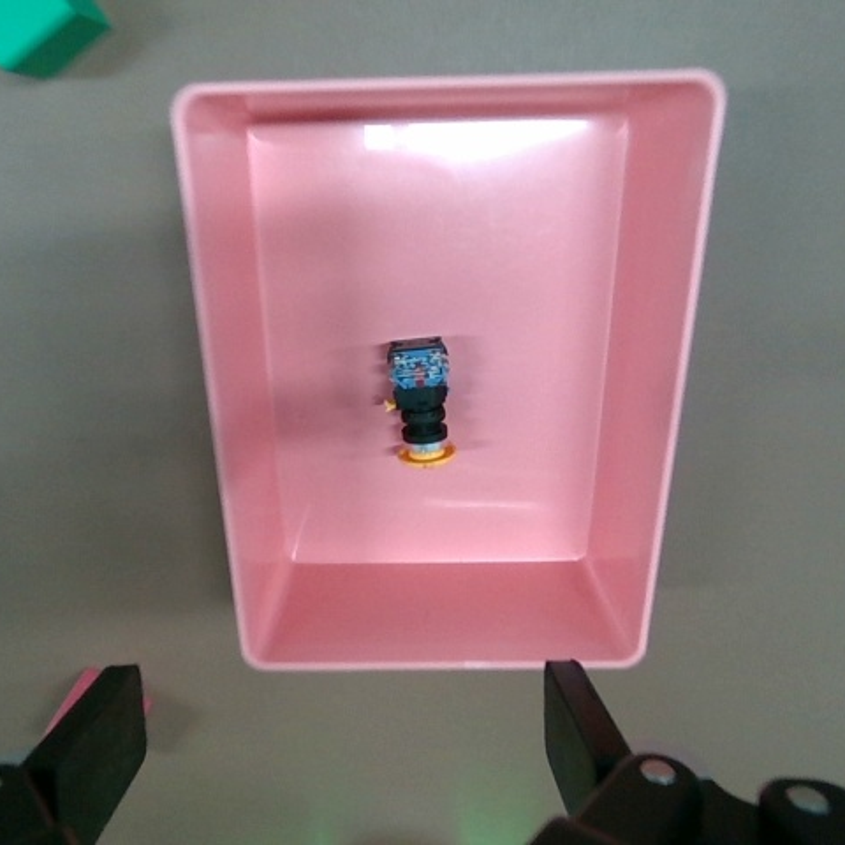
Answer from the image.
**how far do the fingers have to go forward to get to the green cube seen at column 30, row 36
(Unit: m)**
It's 0.198 meters.

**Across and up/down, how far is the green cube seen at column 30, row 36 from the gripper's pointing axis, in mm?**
It's 164 millimeters left and 230 millimeters up in the gripper's frame.

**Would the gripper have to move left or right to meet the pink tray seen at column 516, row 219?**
Looks like right.

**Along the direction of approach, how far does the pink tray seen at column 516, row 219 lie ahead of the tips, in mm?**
Approx. 260 millimeters.

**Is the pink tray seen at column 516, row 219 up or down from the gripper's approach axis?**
In the gripper's own frame, pointing straight at the pink tray seen at column 516, row 219 requires the gripper to move up.

